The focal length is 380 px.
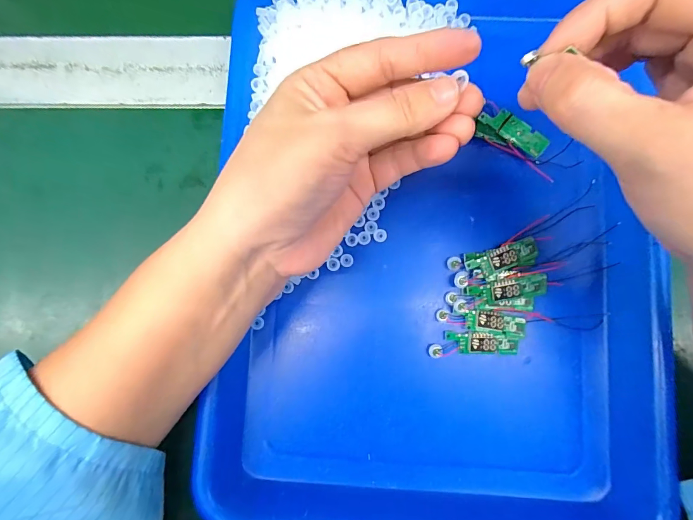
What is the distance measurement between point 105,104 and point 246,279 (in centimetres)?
18.8

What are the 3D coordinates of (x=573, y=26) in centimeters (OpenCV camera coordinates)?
(7.7, -7.9, 12.7)

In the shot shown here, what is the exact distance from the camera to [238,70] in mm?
223

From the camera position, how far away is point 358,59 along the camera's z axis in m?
0.157

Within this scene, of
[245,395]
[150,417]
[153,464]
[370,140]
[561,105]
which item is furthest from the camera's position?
[245,395]

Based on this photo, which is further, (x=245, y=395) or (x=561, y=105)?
(x=245, y=395)

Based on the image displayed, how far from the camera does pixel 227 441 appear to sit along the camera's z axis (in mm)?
209

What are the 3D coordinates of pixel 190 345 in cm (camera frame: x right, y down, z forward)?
(-6.7, 3.7, 16.0)

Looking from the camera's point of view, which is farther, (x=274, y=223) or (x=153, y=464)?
(x=153, y=464)

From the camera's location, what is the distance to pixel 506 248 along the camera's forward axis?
0.218 m

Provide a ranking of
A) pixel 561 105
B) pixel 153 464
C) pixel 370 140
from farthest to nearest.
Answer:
pixel 153 464, pixel 370 140, pixel 561 105

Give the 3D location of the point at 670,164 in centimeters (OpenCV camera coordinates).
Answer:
(9.5, -2.8, 11.0)

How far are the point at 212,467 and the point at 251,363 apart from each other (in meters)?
0.056

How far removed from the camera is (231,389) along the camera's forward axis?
0.701 feet

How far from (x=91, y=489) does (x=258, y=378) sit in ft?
0.297

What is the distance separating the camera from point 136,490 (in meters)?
0.176

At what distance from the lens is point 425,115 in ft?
0.482

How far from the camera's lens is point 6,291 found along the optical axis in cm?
23.8

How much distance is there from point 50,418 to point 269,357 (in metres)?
0.105

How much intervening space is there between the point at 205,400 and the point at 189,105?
0.188 meters

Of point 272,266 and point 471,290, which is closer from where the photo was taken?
point 272,266

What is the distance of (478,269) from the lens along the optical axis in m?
0.220

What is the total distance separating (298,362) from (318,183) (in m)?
0.131
